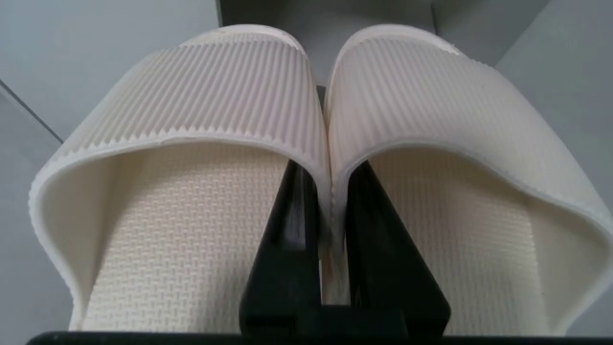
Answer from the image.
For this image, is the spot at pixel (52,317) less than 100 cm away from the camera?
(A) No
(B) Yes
(B) Yes
